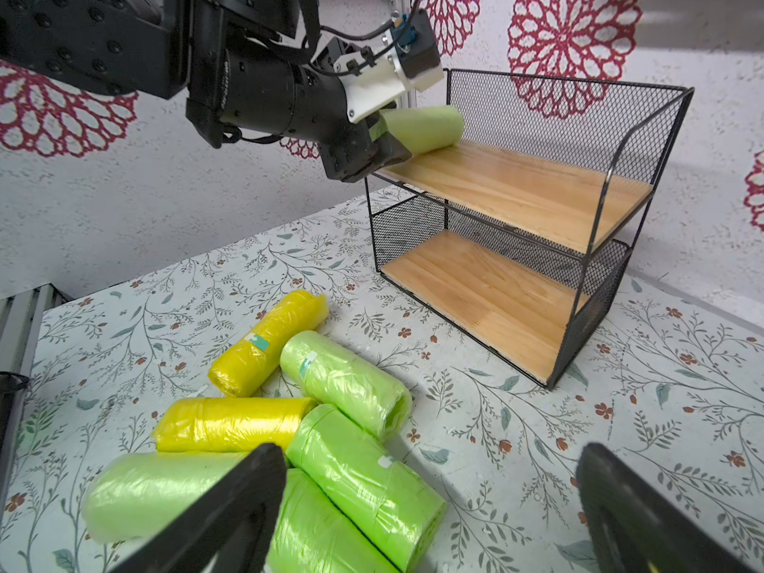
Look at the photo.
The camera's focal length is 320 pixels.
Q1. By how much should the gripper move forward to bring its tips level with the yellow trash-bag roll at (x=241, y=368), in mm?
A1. Looks like 193 mm.

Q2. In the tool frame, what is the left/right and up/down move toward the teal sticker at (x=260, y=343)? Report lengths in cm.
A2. In the tool frame, pointing the fingers straight at the teal sticker at (x=260, y=343) calls for a shift of 18.9 cm left and 12.6 cm down.

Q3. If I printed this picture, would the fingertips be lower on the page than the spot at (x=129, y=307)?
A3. Yes.

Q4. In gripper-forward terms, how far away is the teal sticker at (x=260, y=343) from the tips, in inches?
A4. 8.7 in.

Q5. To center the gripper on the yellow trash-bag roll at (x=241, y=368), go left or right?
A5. That's left.

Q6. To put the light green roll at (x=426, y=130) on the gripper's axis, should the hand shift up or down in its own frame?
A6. For pointing at the light green roll at (x=426, y=130), the required vertical shift in the gripper frame is up.

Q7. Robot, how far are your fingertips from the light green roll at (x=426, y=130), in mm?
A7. Estimated at 376 mm.

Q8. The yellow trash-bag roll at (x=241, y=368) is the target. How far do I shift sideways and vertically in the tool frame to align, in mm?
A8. To line the gripper up with the yellow trash-bag roll at (x=241, y=368) in its own frame, it should move 197 mm left and 136 mm down.

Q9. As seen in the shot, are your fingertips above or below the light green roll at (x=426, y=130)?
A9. In the shot, the fingertips are below the light green roll at (x=426, y=130).

